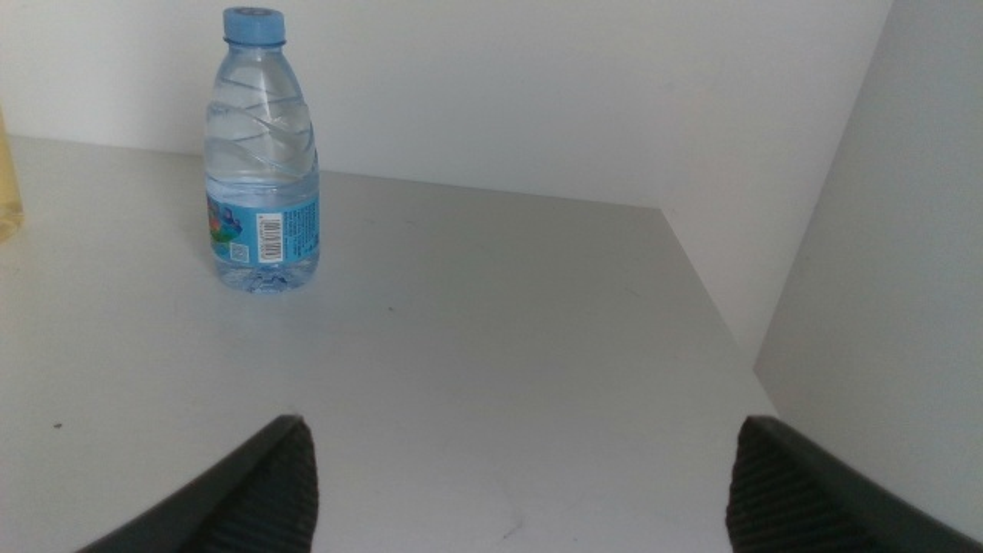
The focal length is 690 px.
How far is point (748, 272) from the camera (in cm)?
71.6
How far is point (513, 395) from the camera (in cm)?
38.4
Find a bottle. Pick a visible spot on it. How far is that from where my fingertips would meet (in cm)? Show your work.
Where the fingertips would meet: pixel (524, 467), depth ≈ 11.9 cm
Bottle: pixel (261, 152), depth ≈ 40.4 cm
Ahead = object depth - fingertip depth = 40.4 - 11.9 = 28.5 cm
Right of the fingertips ≈ -13.5 cm
Down from the fingertips ≈ -10.6 cm
Total distance = √(ahead² + right² + down²) = √(28.5² + (-13.5)² + (-10.6)²) = 33.3 cm
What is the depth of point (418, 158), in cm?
63.9
